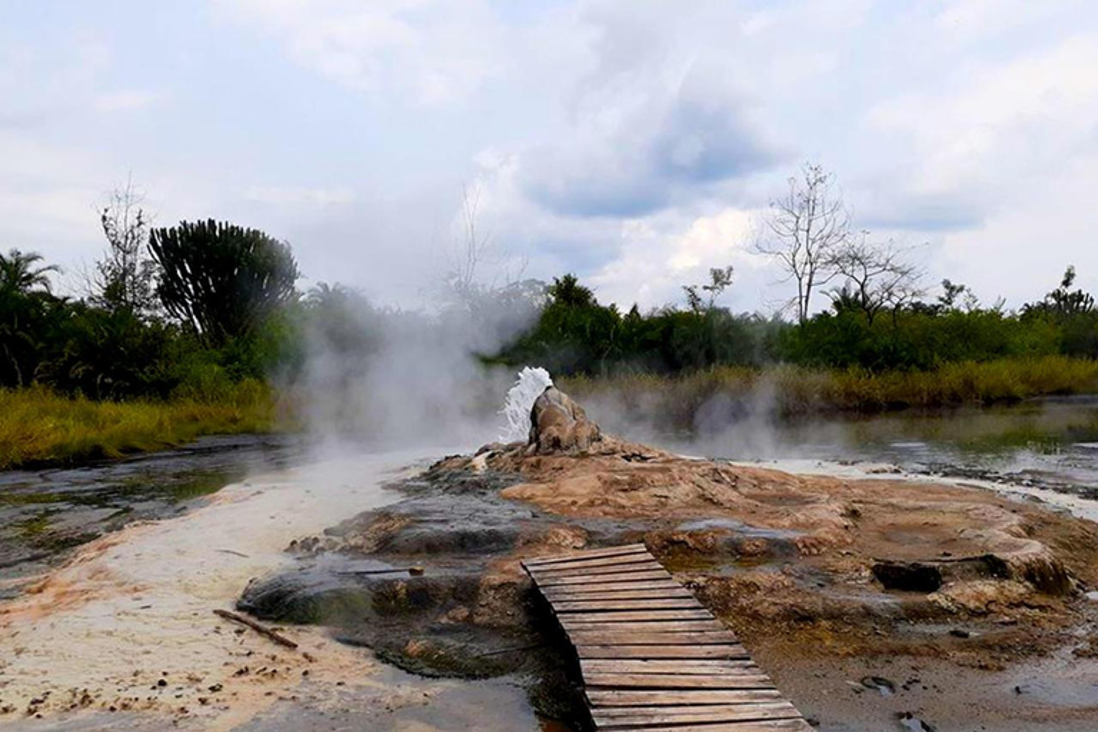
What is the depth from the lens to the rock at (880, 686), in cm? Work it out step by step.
Edges: (862, 678), (895, 691)
True size across the view ≈ 17.8 cm
Size in the image = sqrt((895 - 862)^2 + (691 - 678)^2) = 35 px
Focal length ≈ 930 px
Distance = focal length * true size / size in the image = 930 * 17.8 / 35 = 473.0 cm
